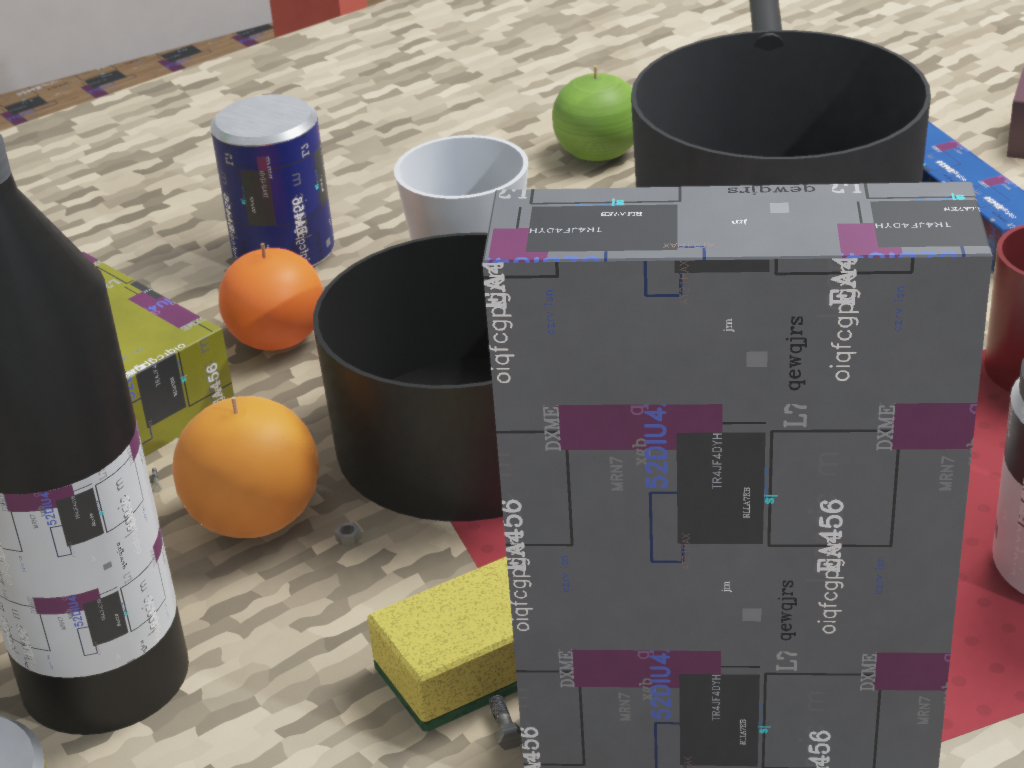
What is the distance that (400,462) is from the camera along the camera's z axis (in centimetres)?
101.3

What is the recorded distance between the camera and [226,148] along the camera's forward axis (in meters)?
1.217

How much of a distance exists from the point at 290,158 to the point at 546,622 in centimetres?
52.7

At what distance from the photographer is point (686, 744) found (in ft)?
2.713

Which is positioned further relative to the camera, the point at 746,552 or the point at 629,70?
the point at 629,70

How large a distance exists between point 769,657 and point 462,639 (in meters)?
0.171

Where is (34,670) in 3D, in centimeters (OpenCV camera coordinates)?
(-23.7, 14.2, 88.7)

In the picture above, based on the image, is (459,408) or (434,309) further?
(434,309)

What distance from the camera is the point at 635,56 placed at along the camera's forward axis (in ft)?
5.049

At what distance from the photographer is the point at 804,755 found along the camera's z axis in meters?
0.825

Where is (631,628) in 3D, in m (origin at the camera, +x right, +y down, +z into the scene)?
(0.053, 0.108, 0.789)

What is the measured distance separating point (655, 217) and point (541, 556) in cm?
16.0

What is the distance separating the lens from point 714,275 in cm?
68.2

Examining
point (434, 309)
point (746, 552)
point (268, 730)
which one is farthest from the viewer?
point (434, 309)

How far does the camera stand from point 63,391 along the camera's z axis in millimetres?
797

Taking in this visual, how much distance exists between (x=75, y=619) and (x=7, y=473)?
0.091 meters

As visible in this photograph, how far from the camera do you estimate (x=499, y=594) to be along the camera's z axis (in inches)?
36.13
